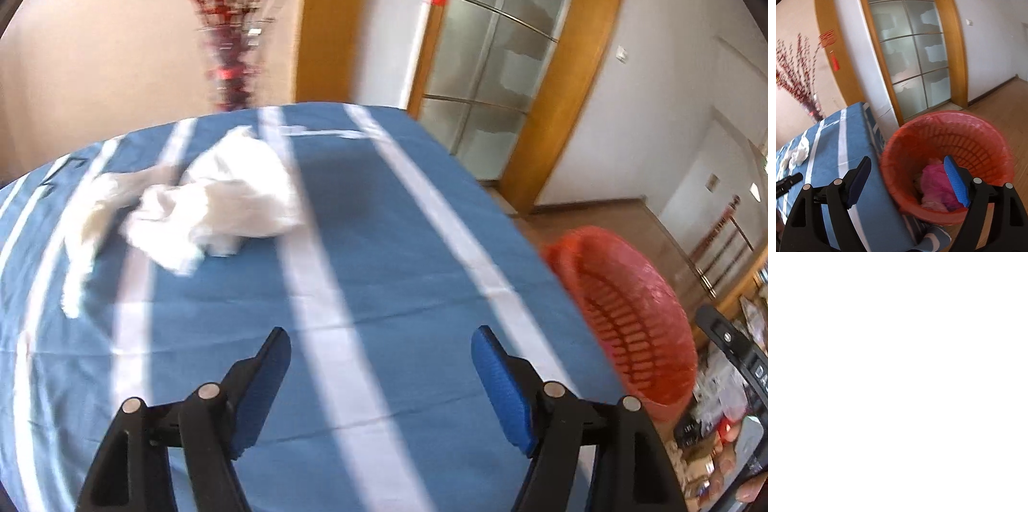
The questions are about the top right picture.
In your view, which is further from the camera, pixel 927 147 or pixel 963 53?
pixel 963 53

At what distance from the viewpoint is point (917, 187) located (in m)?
0.332

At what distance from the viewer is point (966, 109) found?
1.506 meters

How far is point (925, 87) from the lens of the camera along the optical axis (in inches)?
57.38

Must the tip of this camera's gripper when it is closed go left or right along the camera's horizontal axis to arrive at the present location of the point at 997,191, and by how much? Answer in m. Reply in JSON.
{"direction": "right", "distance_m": 0.059}

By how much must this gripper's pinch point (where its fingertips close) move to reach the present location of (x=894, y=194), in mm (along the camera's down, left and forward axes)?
(77, 22, 47)

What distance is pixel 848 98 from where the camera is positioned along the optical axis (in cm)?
87.0

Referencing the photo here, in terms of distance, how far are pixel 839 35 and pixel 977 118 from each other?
96.5 centimetres

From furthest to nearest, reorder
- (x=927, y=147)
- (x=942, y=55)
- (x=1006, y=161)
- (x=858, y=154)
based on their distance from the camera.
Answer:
1. (x=942, y=55)
2. (x=927, y=147)
3. (x=858, y=154)
4. (x=1006, y=161)

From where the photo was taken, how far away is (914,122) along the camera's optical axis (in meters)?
0.318

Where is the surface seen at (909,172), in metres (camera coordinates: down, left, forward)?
(0.130, -0.020, 0.316)

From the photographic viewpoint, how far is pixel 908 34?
1.031 metres

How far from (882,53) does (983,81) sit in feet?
5.020

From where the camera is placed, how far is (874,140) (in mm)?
351

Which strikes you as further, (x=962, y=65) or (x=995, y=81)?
(x=995, y=81)

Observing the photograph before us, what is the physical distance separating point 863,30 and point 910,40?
618 millimetres

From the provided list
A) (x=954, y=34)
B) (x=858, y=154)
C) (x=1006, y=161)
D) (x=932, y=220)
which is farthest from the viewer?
(x=954, y=34)

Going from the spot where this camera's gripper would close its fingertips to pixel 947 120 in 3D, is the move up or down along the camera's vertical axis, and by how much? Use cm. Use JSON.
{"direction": "up", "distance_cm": 5.2}

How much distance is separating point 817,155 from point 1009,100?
240.3 cm

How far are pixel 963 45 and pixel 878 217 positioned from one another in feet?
5.096

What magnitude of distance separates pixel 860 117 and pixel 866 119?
2.3cm

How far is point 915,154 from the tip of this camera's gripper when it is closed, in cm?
21.4

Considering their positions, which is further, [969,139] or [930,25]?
[930,25]

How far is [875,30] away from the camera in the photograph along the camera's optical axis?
0.678 m

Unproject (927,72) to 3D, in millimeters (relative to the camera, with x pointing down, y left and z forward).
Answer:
(-664, -319, 1364)

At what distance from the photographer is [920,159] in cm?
35.8

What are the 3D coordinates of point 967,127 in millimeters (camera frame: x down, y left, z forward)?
(4, -180, 296)
